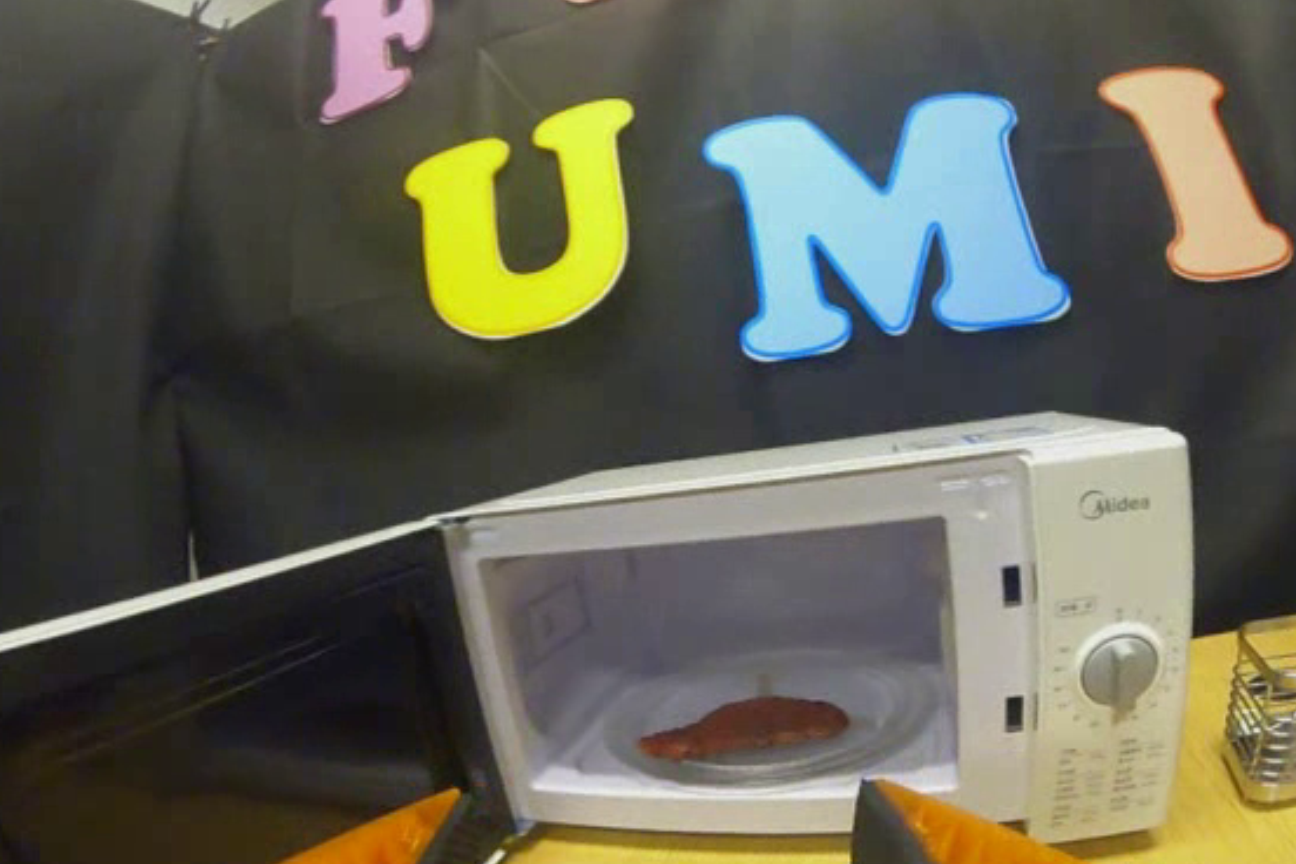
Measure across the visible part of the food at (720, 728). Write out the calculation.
Actual span ≈ 13.0 cm
Edges: (639, 741), (841, 710)
Apparent span = sqrt((841 - 639)^2 + (741 - 710)^2) = 204 px
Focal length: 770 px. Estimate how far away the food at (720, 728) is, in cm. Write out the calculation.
Distance from the camera = focal length * actual span / apparent span = 770 * 13.0 / 204 = 49.1 cm
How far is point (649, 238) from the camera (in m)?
0.771
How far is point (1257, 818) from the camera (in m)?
0.272
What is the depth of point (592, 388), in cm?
79.9
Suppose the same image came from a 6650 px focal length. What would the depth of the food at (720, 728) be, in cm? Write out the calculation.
Distance from the camera = focal length * actual span / apparent span = 6650 * 13.0 / 204 = 423.8 cm
